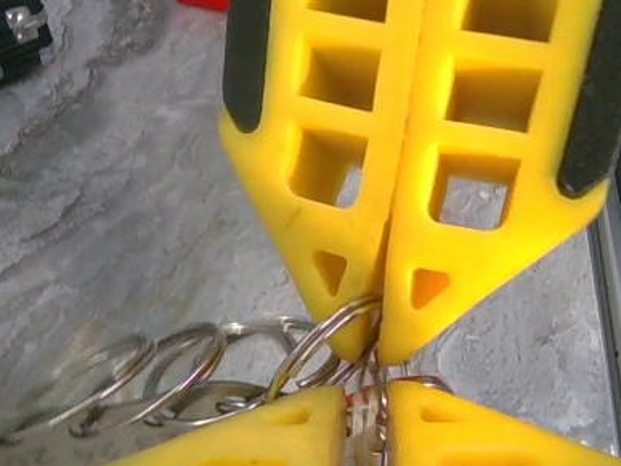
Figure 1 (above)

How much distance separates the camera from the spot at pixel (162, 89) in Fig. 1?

Approximately 405mm

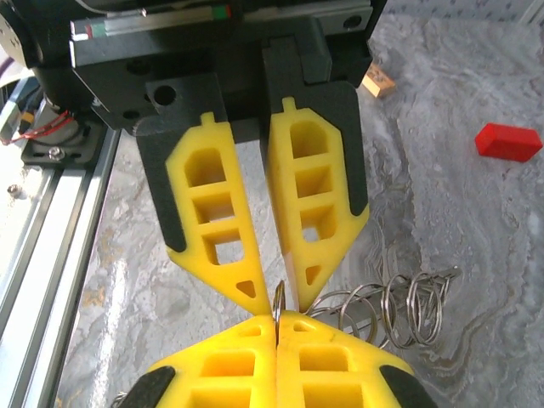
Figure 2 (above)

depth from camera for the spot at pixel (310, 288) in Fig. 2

Approximately 102mm

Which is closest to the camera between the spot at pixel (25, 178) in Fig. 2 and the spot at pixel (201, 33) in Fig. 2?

The spot at pixel (201, 33) in Fig. 2

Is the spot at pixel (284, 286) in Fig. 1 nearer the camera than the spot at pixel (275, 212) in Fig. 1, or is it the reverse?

The spot at pixel (275, 212) in Fig. 1

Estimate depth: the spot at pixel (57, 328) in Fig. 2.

Approximately 253mm

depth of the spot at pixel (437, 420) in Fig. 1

Approximately 80mm

